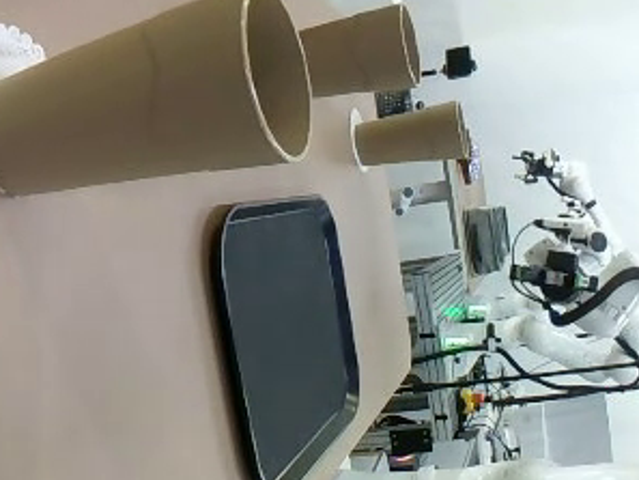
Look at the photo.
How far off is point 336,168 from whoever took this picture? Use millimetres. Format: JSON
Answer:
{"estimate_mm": 1118}
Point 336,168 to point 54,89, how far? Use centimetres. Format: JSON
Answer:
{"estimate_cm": 77.9}
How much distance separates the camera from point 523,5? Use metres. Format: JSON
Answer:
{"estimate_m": 3.852}
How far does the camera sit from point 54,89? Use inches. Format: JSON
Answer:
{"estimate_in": 13.9}
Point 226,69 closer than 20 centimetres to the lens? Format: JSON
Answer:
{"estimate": false}
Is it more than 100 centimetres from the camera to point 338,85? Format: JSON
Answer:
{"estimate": false}
